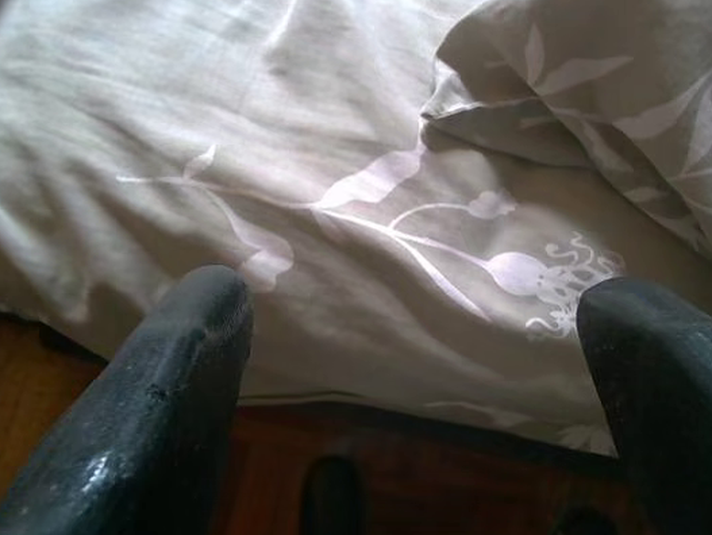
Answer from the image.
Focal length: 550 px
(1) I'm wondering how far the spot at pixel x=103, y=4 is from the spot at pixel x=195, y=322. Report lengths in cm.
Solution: 26.9
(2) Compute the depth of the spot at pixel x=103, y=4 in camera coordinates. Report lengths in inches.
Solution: 10.9
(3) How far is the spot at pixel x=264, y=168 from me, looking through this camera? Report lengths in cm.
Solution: 26.7
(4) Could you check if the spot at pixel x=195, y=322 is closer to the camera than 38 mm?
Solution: No
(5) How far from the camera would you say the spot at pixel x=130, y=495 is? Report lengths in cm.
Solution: 5.5
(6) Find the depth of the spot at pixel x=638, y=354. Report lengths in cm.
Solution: 7.9
